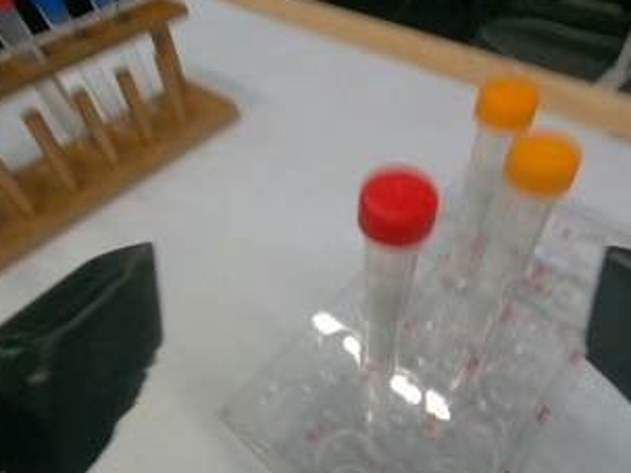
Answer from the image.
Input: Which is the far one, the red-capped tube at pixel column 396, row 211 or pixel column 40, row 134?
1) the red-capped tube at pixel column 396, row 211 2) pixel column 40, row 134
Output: 2
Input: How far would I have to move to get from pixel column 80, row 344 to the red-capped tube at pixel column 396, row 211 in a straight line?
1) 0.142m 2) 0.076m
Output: 2
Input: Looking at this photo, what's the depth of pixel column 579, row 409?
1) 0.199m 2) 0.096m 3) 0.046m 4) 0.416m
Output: 1
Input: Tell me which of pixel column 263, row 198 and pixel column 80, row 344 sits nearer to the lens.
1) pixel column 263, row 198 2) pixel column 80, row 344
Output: 2
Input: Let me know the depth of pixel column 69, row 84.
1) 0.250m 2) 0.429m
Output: 2
